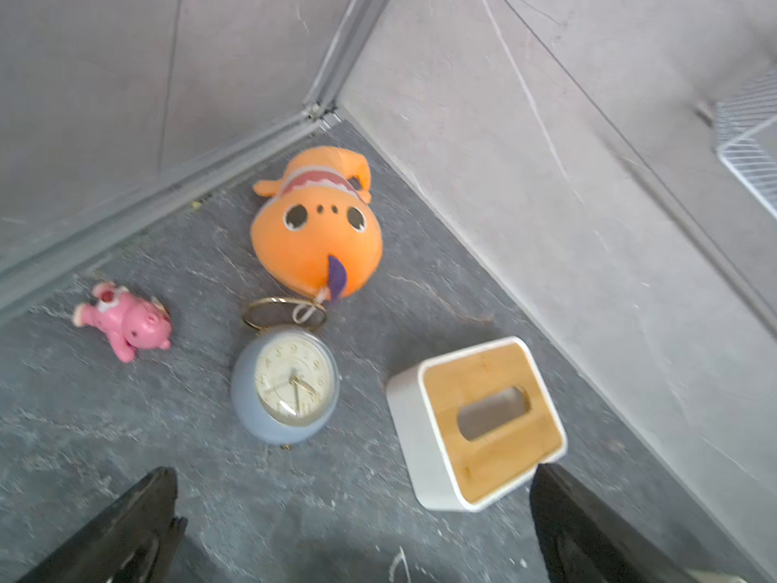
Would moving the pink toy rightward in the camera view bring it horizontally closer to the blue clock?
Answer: yes
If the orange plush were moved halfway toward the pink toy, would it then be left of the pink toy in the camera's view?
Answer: no
